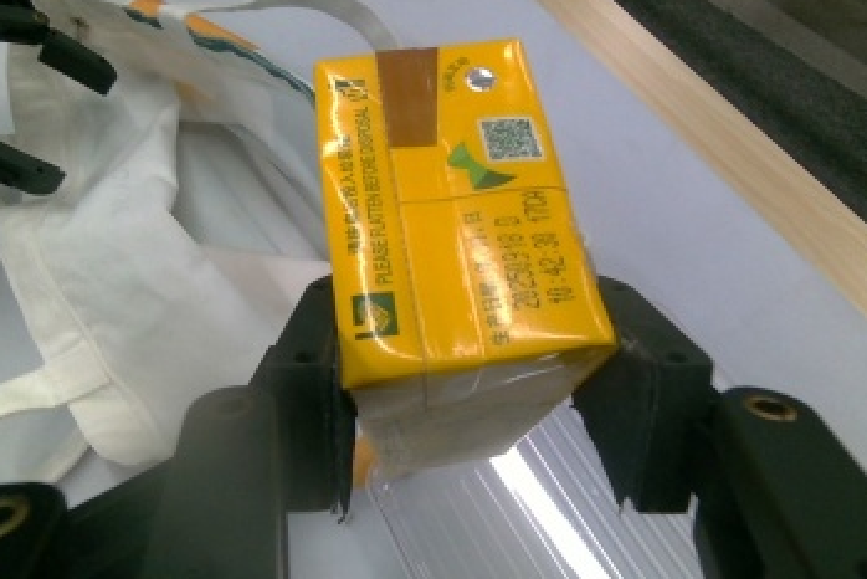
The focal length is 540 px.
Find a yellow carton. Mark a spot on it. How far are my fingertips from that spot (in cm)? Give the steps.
Where the fingertips would meet: at (458, 321), depth ≈ 11.2 cm
Yellow carton: at (473, 324), depth ≈ 7.8 cm
Ahead = object depth − fingertip depth = 7.8 − 11.2 = -3.4 cm
Right of the fingertips ≈ -0.1 cm
Down from the fingertips ≈ -0.2 cm
Total distance = √(ahead² + right² + down²) = √((-3.4)² + (-0.1)² + (-0.2)²) = 3.4 cm
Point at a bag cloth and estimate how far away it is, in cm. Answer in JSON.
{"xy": [120, 262], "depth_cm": 27.0}
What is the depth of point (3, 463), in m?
0.303
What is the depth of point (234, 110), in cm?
35.5
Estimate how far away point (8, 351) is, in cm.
33.0
